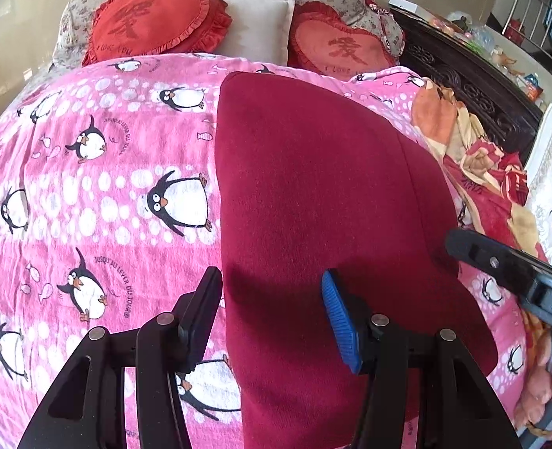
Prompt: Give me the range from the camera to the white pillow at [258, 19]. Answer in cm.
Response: 48.5 centimetres.

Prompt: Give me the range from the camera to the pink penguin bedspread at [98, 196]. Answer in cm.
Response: 16.0 centimetres.

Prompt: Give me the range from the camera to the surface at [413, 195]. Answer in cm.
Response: 15.1 centimetres.

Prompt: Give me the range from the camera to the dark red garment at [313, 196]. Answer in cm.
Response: 13.7 centimetres.

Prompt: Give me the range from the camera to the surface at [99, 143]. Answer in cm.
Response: 17.0 centimetres.

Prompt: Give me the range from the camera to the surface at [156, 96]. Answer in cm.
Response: 21.2 centimetres.

